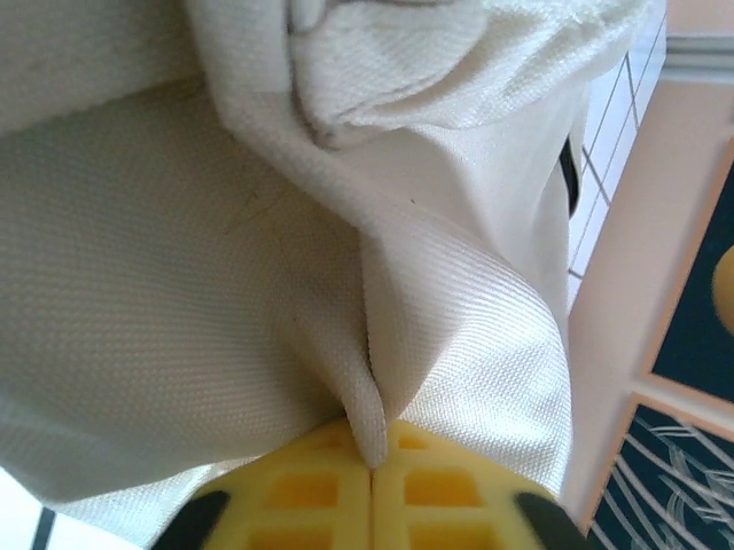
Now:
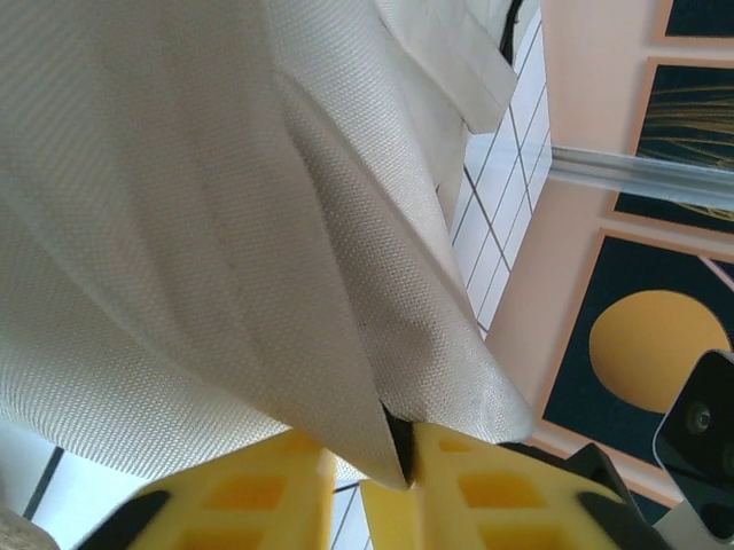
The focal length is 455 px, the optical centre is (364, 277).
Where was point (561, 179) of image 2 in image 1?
[677, 79]
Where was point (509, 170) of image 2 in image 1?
[614, 81]
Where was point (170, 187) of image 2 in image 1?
out of view
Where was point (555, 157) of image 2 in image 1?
[670, 50]
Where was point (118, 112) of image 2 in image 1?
out of view
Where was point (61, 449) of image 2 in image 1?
out of view
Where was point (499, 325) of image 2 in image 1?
[595, 268]
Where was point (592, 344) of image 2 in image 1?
[717, 285]
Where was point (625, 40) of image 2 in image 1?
out of view
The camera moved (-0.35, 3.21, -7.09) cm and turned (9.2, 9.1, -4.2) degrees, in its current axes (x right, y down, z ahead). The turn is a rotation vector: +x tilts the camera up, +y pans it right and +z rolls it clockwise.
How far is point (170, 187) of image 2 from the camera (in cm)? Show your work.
Same point in image 1: out of view, so can't triangulate
Estimated depth: about 9.2 cm
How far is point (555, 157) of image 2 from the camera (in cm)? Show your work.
Same point in image 1: (670, 50)
Lens distortion: small
Without the rotation = (670, 50) rotated by (-9.2, -9.1, 4.2) degrees = (572, 167)
Shift in x = 572 - 555 = 17 px
Pixels from centre = 572 - 364 = 208 px
Depth = (focal length * move right - pixels from centre * move ahead) / shift = (455 * (-0.35) - 208 * (-7.09)) / 17 = (-159.25 - (-1474.72)) / 17 = 1315.47 / 17 = 77.4 cm
